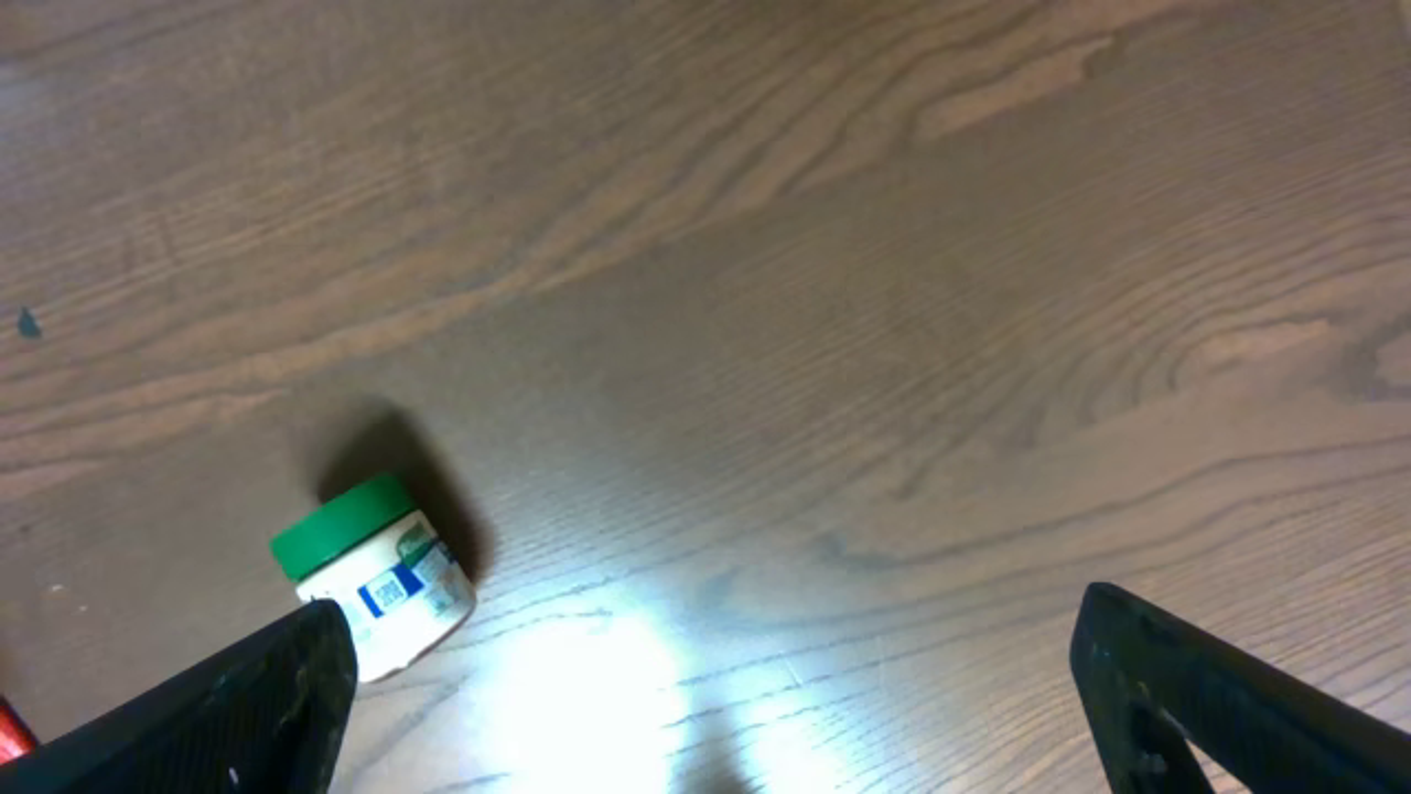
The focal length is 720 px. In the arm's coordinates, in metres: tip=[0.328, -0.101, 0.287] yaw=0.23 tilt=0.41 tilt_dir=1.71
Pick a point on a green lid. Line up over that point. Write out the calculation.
Green lid: at (340, 526)
Where the gripper would land: (680, 446)
Error right in the image ≈ -0.157 m
Error up in the image ≈ -0.032 m
Image right, in the arm's axes = (cos(yaw), sin(yaw)) = (cos(0.23), sin(0.23)) = (0.974, 0.228)
Image up, in the arm's axes = (-sin(yaw), cos(yaw)) = (-0.228, 0.974)
Move = error right × image right + error up × image up = -0.157 × (0.974, 0.228) + (-0.032) × (-0.228, 0.974) = (-0.146, -0.067) m
Goal = tip + move = (0.328, -0.101) + (-0.146, -0.067) = (0.182, -0.168) m
Distance to move = √((-0.146)² + (-0.067)²) = 0.161 m
Lined up to begin with (within 0.02 m)? 0.161 ≥ 0.02, so no
